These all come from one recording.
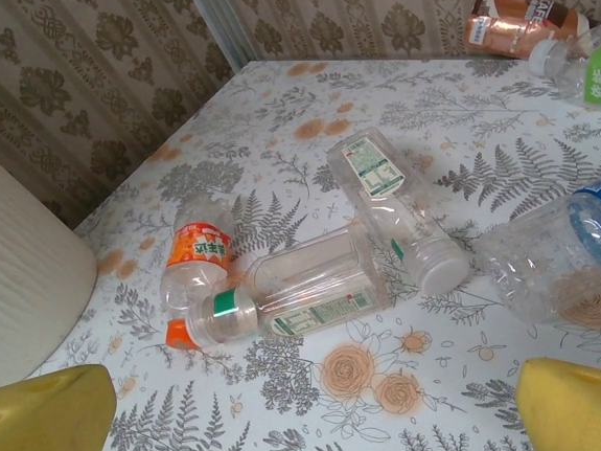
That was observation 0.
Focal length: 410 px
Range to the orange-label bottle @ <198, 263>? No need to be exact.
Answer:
around 38 cm
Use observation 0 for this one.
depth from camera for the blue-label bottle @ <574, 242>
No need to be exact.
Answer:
around 23 cm
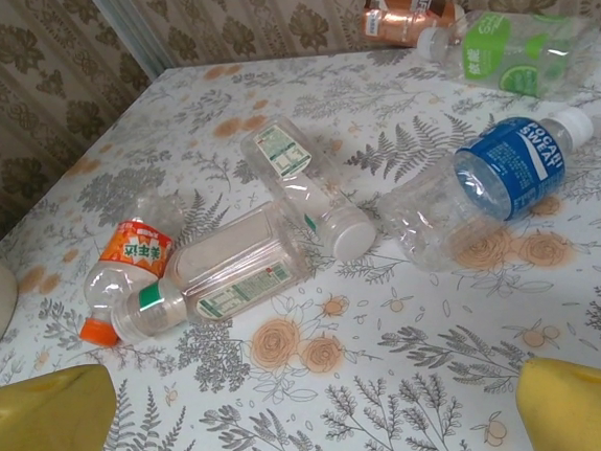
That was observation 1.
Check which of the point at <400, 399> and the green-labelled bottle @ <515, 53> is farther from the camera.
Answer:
the green-labelled bottle @ <515, 53>
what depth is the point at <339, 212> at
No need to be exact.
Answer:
around 31 cm
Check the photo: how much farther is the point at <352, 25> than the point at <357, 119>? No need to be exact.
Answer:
around 11 cm
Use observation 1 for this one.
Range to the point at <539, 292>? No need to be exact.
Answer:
around 26 cm
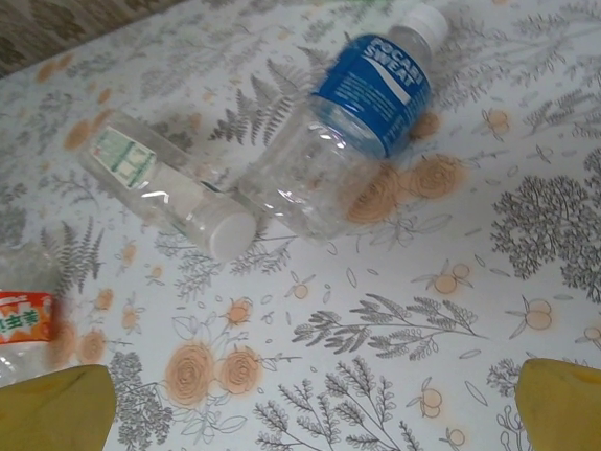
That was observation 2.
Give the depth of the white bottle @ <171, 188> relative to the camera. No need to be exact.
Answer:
around 28 cm
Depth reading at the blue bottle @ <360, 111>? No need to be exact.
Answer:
around 22 cm
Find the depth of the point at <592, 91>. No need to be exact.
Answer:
around 22 cm
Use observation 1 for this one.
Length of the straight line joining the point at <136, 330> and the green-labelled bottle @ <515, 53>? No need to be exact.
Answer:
around 39 cm
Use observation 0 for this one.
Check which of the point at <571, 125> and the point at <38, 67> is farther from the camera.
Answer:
the point at <38, 67>
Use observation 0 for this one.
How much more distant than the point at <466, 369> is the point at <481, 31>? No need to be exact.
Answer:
around 16 cm
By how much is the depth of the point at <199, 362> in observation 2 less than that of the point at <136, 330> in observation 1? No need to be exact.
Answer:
5 cm
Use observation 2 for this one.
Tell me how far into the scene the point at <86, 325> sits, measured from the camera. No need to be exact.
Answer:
around 34 cm
